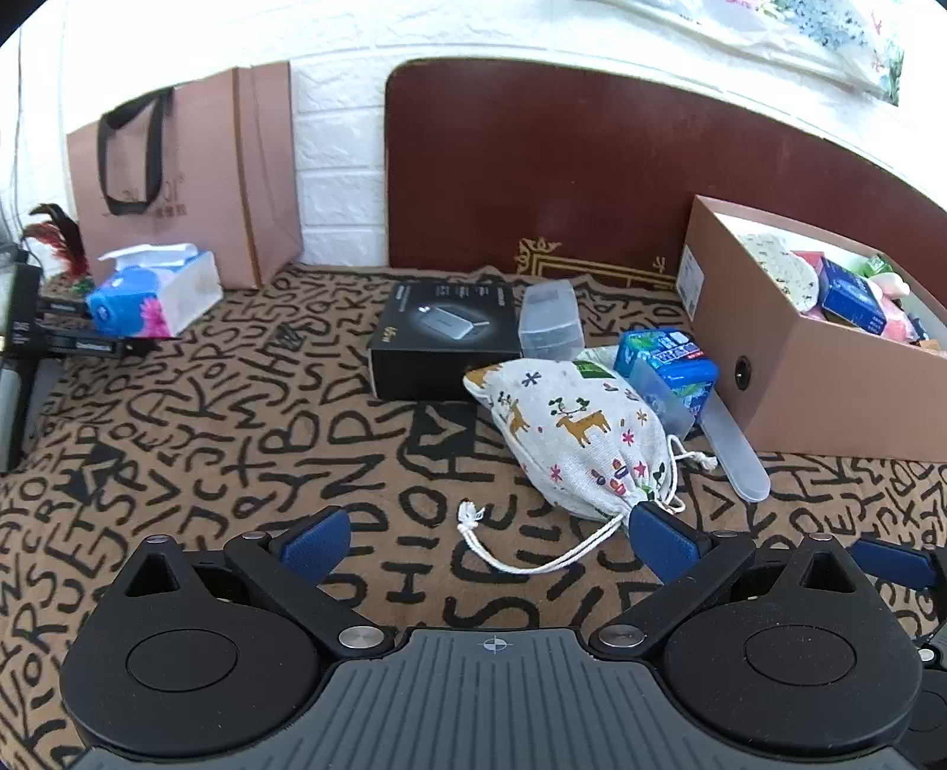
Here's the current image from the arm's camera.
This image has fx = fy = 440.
Suppose someone pokes the blue carton at (669,351) so it slides right in the picture; does it go away from the centre or toward the centre of the frame?
Answer:
away from the centre
Is the tissue pack at (159,289) lost if only the left half of the frame is kept?
Answer:
no
